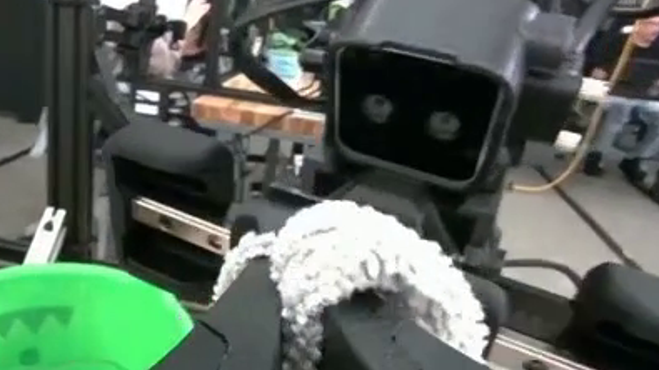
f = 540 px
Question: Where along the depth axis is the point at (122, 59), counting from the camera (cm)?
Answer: 155.7 centimeters

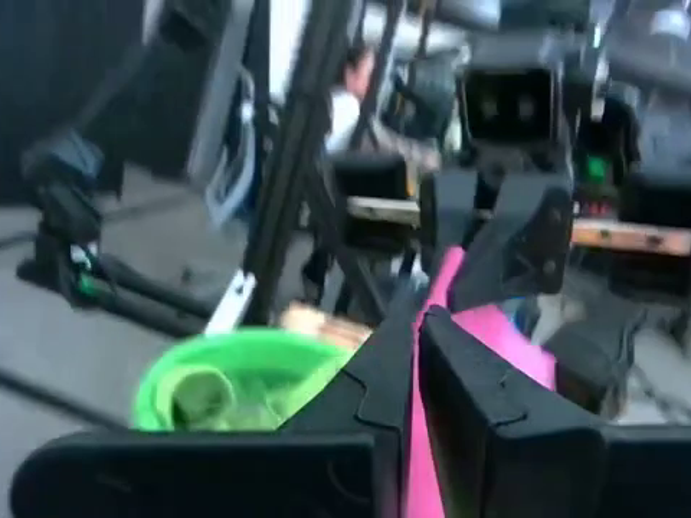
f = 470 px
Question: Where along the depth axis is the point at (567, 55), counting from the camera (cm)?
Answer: 21.4 centimeters

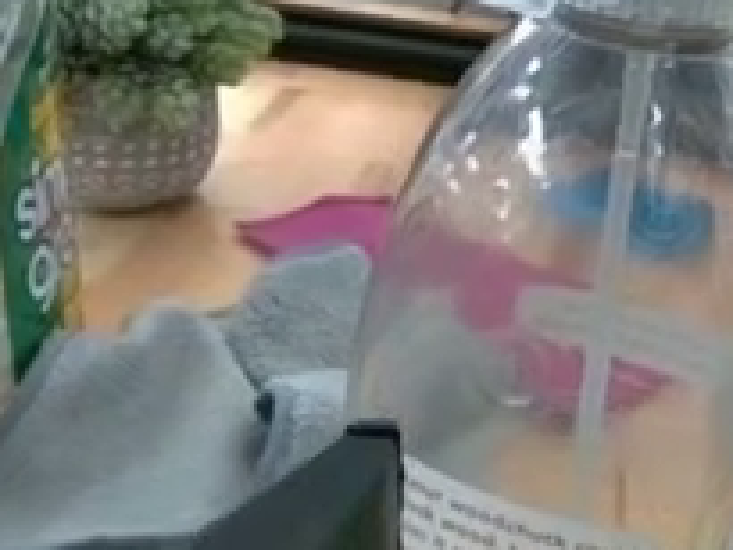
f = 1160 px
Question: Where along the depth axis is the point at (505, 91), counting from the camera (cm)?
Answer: 15.3 centimeters

